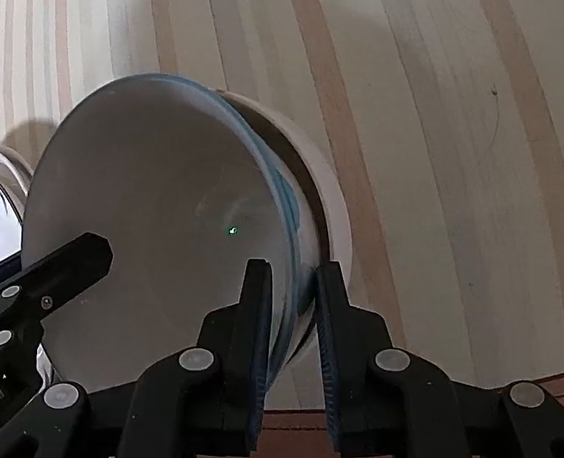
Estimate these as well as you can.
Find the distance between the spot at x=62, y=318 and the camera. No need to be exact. 6 inches
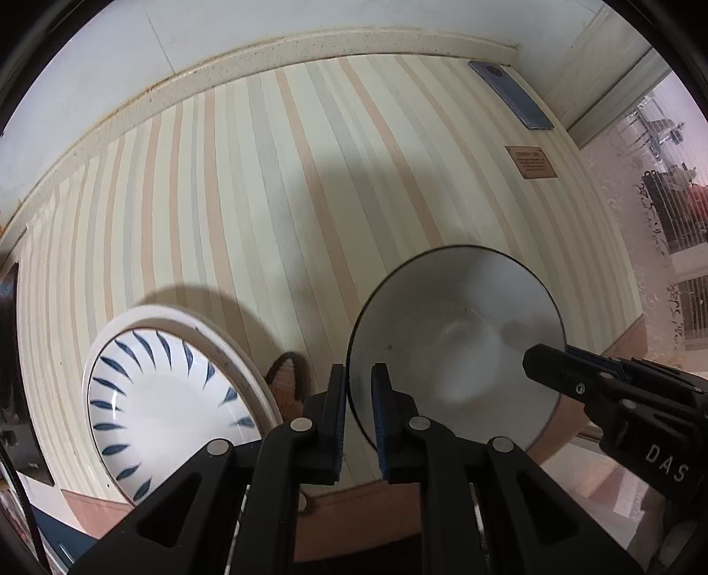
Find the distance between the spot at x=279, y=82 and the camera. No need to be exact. 9 inches
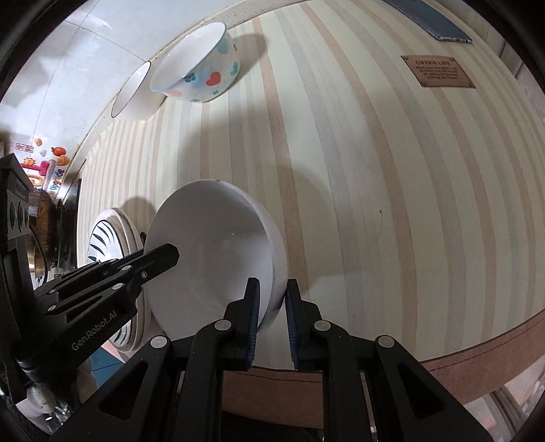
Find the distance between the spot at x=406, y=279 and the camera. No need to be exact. 5 inches
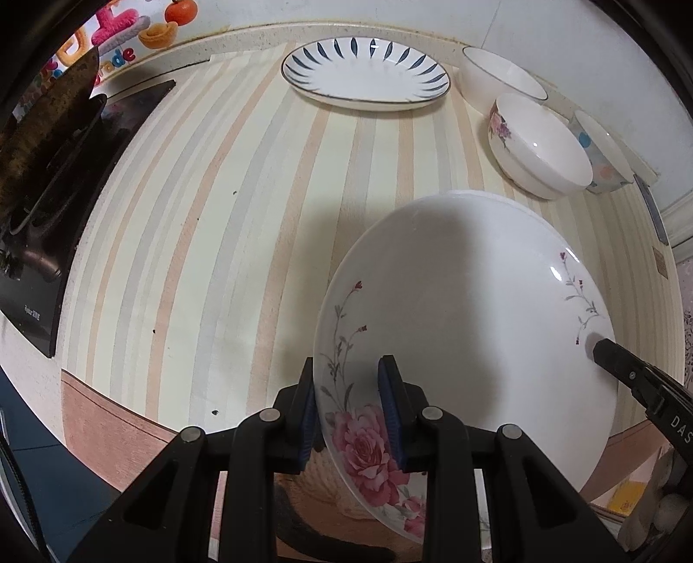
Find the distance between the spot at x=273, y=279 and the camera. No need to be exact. 7 inches
